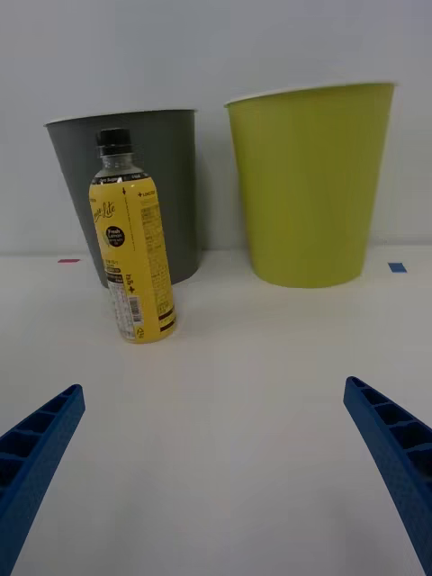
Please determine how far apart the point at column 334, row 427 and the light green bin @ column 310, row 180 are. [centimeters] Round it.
They're about 26 centimeters apart.
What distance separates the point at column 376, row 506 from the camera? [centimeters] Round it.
About 19 centimeters.
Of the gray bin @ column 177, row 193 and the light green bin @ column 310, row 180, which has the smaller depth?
The light green bin, I think.
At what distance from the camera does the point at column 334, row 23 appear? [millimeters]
Maybe 474 millimeters.
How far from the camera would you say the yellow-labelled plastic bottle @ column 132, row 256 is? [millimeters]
Somewhere near 327 millimeters.
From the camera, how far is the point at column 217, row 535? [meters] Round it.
Maybe 0.18 meters.
